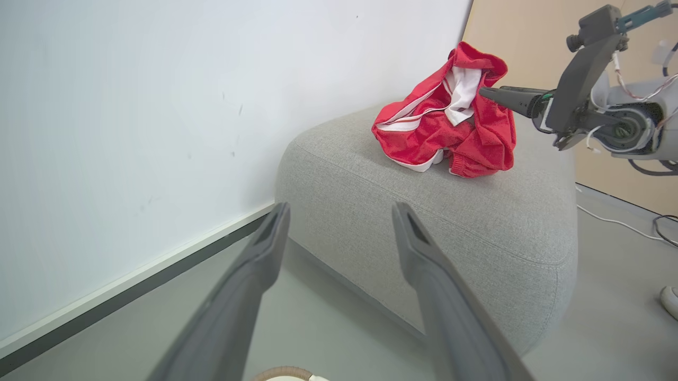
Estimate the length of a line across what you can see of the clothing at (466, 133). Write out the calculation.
Actual size ~ 18.6 cm
Opposite edges: (422, 81), (498, 170)
Size in the image = sqrt((498 - 422)**2 + (170 - 81)**2) = 117 px
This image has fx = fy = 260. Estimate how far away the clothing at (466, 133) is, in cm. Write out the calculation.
Depth = focal length * actual size / size in the image = 260 * 18.6 / 117 = 41.3 cm
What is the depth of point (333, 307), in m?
0.578
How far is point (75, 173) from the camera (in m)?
0.362
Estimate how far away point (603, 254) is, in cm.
82.9
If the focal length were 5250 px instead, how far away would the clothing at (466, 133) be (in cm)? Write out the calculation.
Depth = focal length * actual size / size in the image = 5250 * 18.6 / 117 = 834.6 cm
